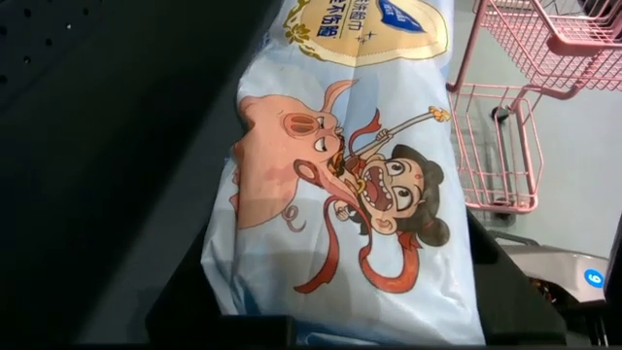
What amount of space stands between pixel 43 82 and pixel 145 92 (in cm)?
7.9

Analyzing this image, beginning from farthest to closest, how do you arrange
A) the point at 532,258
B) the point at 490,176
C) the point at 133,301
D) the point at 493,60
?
1. the point at 493,60
2. the point at 490,176
3. the point at 532,258
4. the point at 133,301

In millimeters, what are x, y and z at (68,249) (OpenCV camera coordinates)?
(-140, 40, 187)

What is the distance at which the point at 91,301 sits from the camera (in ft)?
0.57

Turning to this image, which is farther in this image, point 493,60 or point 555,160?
point 493,60

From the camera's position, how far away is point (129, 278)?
181mm

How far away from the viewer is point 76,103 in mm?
247

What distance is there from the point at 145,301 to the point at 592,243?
146.9cm

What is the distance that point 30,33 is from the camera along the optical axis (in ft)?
0.84

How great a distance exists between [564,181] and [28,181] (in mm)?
1633

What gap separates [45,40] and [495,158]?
1.49 metres

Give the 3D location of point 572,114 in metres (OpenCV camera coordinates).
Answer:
(1.246, -0.315, 1.526)

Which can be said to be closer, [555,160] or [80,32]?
[80,32]

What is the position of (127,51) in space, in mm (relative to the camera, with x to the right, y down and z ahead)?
(-161, -114, 282)

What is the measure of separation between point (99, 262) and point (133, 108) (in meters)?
0.12

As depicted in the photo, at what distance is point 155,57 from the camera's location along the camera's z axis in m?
0.28

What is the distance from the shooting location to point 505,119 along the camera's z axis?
58.77 inches

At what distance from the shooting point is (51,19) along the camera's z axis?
0.878 ft

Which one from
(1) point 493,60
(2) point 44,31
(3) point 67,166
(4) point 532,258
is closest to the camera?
(3) point 67,166

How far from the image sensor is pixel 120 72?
0.27 metres

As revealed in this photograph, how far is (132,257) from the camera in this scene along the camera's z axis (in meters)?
0.19

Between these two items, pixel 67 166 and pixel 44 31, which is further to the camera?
pixel 44 31

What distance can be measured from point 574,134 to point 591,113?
19.7 cm
